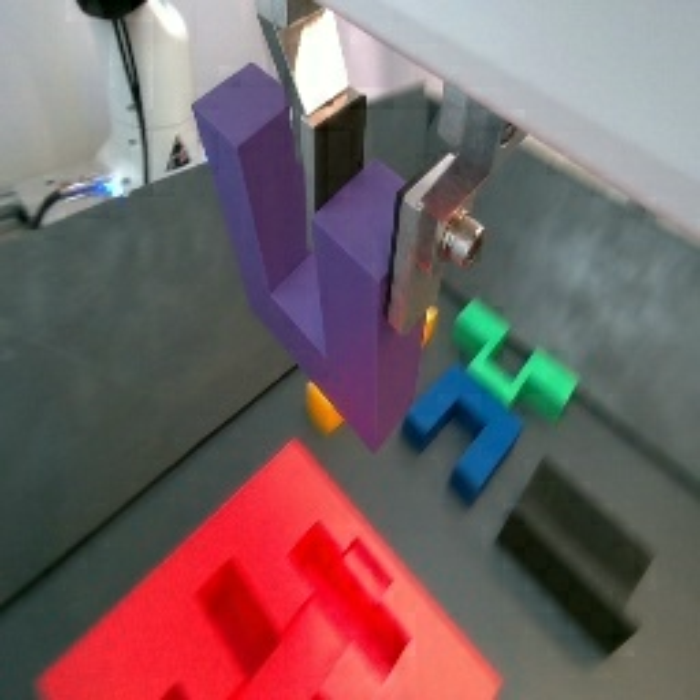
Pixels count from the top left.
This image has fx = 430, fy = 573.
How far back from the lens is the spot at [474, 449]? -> Close to 0.467 m.
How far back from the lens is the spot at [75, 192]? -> Close to 0.590 m.
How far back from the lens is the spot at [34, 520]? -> Close to 0.364 m.
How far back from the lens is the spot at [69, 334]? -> Close to 0.385 m.
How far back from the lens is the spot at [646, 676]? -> Close to 0.384 m.
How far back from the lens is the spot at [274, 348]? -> Close to 0.519 m.
